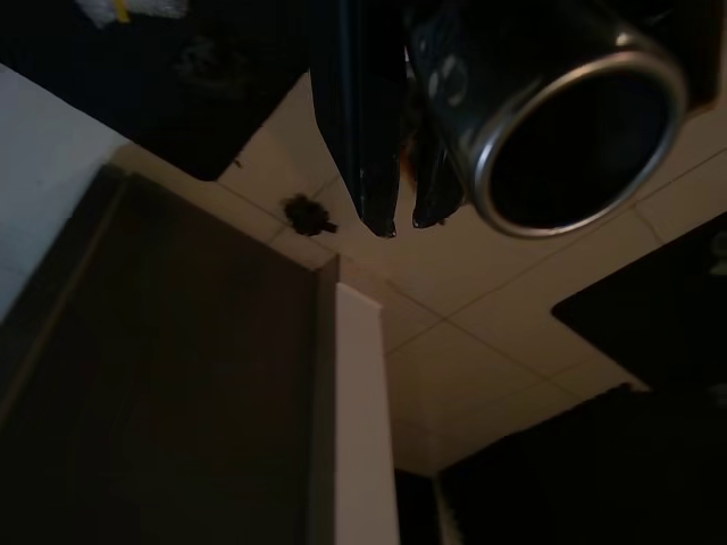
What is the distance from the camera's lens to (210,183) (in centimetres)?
87.0

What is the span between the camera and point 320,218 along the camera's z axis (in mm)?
913

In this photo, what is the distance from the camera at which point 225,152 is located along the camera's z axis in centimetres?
81.6

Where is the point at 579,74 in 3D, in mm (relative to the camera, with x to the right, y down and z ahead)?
(36, -34, 72)

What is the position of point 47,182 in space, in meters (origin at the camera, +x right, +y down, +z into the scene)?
(-0.595, -0.185, 0.838)

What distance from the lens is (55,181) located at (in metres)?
0.837

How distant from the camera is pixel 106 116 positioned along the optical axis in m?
0.751

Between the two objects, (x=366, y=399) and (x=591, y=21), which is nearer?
(x=591, y=21)

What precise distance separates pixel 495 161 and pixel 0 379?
0.662 m

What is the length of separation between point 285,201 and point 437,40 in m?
0.850

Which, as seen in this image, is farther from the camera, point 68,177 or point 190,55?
point 68,177

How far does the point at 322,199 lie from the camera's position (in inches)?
36.03

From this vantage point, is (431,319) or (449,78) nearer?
(449,78)

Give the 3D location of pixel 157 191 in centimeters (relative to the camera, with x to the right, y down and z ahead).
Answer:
(-39.0, -17.0, 85.1)

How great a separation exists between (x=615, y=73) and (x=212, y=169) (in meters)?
0.849

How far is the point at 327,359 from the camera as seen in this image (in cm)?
88.7

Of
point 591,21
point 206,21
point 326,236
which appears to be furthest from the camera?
point 326,236

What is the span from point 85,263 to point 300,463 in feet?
1.589

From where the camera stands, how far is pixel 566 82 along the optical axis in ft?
0.238

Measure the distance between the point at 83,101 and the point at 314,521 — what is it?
2.602ft

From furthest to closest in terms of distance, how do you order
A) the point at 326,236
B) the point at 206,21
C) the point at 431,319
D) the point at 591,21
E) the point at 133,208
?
the point at 431,319 → the point at 326,236 → the point at 133,208 → the point at 206,21 → the point at 591,21

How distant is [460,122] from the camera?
3.42 inches

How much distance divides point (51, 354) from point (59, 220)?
1.413ft
